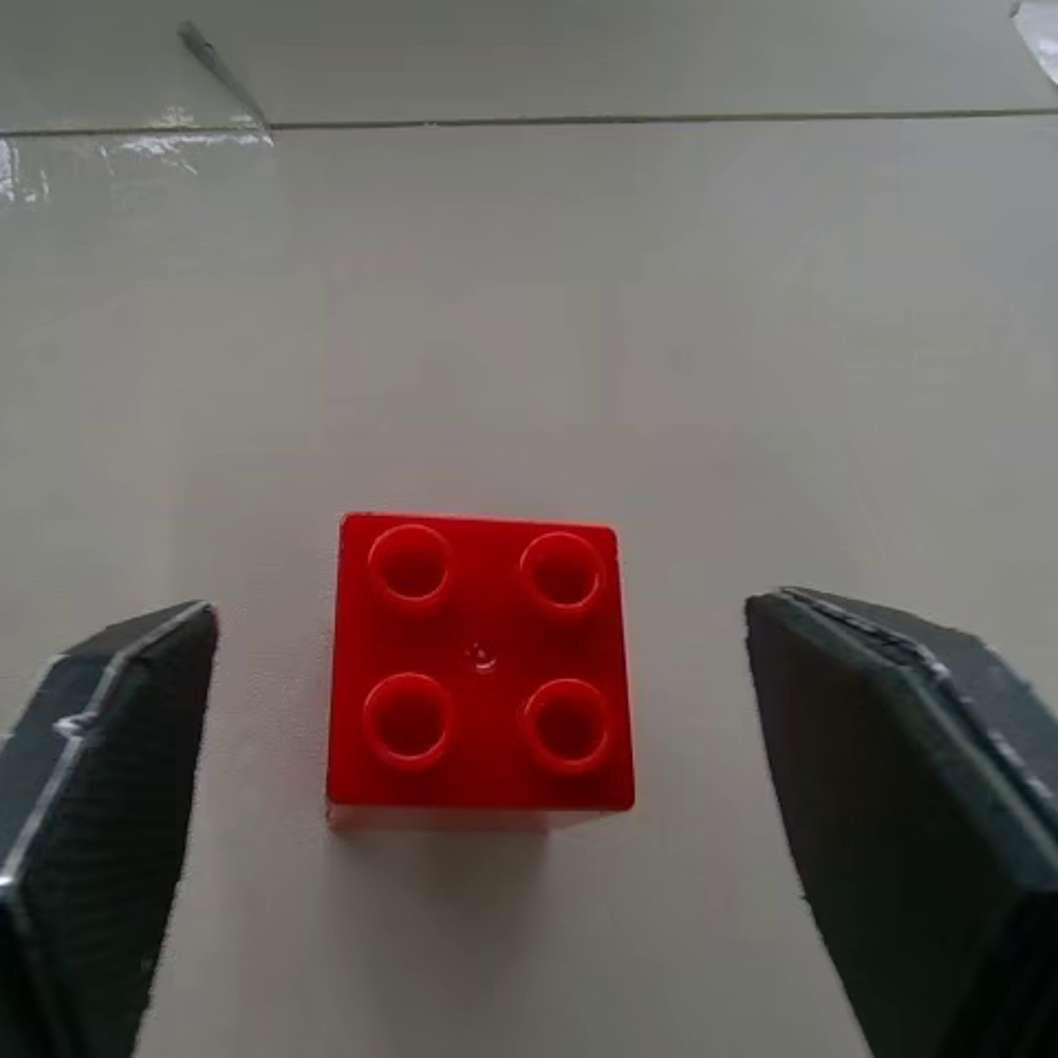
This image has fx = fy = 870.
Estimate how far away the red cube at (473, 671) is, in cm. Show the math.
Real size ≈ 3.3 cm
Edge pixels: (333, 669), (624, 674)
Size in the image = √((624 − 333)² + (674 − 669)²) = 291 px
Depth = focal length × real size ÷ size in the image = 870 × 3.3 ÷ 291 = 9.9 cm
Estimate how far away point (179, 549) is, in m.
0.129
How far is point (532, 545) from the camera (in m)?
0.102
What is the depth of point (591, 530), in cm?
10.4
